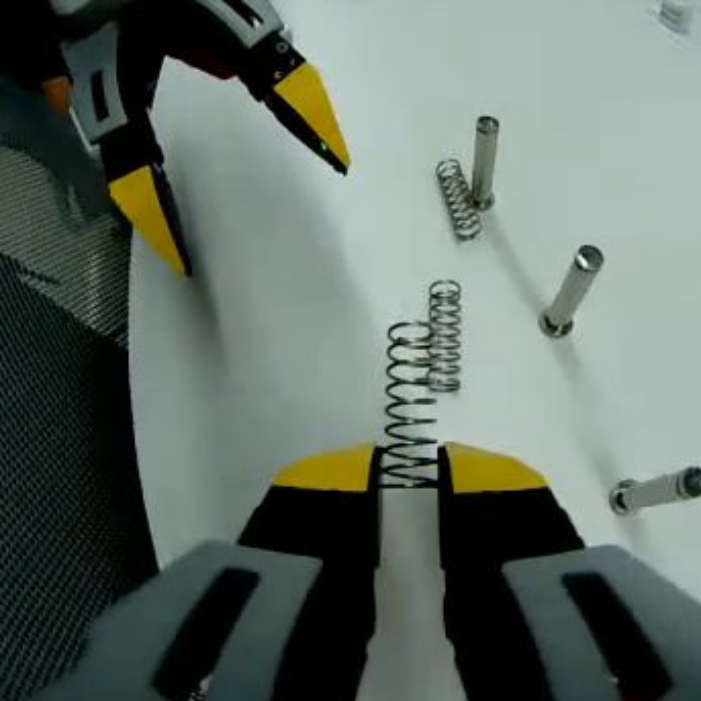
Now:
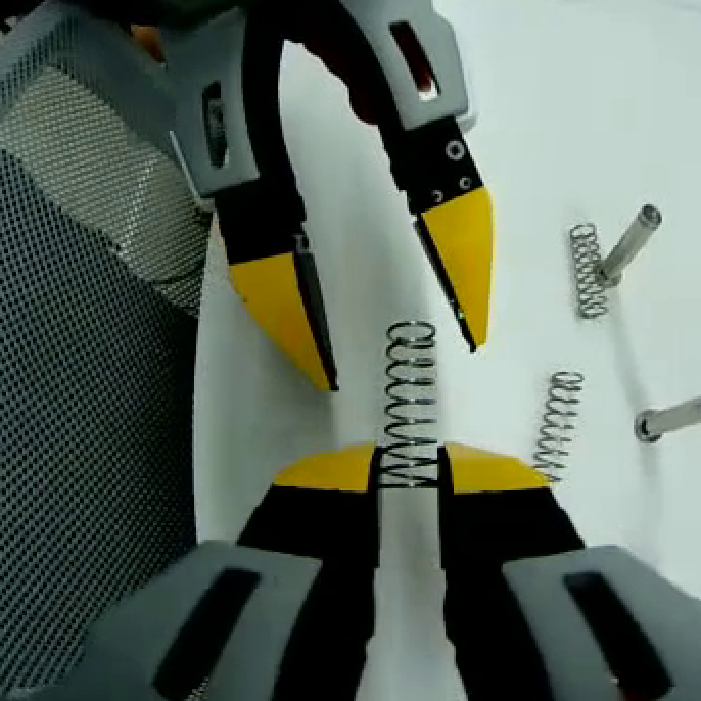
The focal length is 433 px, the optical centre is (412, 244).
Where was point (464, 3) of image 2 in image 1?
[327, 17]
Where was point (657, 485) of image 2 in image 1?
[581, 375]
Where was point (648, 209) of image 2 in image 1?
[485, 119]
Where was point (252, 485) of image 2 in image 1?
[186, 453]
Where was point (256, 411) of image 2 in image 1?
[181, 385]
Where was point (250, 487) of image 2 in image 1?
[185, 456]
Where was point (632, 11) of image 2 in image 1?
out of view
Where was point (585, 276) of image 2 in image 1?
[458, 206]
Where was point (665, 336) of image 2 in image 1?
[550, 240]
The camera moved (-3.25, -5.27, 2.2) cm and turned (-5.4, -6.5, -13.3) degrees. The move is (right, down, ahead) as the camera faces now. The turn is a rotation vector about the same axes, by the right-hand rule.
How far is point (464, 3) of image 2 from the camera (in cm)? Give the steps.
In image 1: (327, 17)
Lens distortion: too large to triangulate
Depth by eye ≈ 37.7 cm
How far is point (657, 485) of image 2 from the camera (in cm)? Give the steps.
In image 1: (581, 375)
Lens distortion: too large to triangulate
Depth by eye ≈ 16.2 cm
